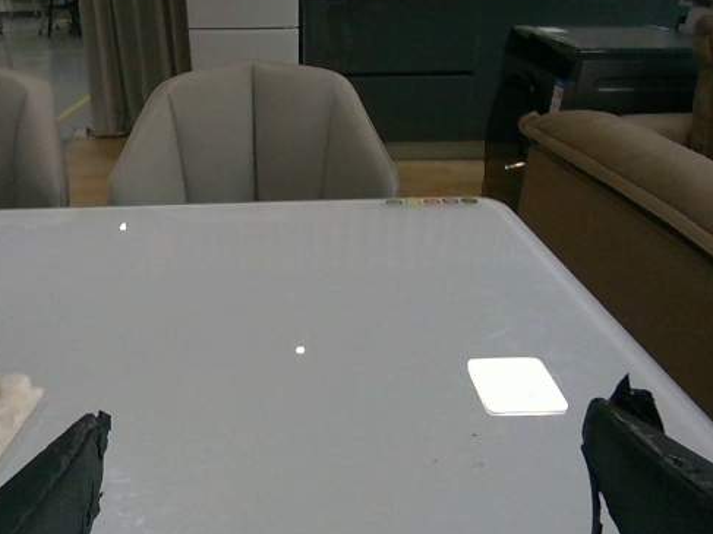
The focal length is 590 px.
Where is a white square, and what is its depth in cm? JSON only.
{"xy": [513, 384], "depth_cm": 51.6}
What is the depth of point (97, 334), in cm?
59.0
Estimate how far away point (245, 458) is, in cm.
44.2
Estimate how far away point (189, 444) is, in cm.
45.6
